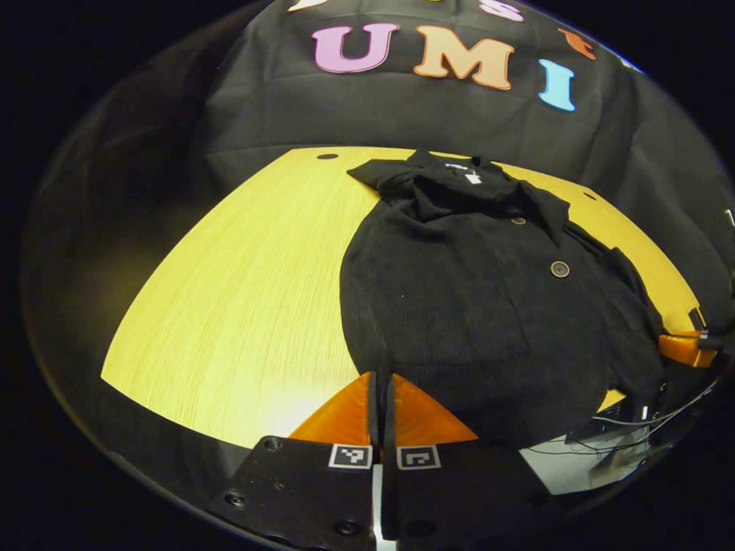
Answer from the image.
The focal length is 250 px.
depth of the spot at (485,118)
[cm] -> 56.7 cm.
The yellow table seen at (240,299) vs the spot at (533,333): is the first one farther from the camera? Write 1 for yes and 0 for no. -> 1
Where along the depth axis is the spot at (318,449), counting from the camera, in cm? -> 6.2 cm.
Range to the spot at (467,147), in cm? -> 66.7 cm.
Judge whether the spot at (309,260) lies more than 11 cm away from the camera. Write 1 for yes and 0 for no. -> 1
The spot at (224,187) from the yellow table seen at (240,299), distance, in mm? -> 892 mm.
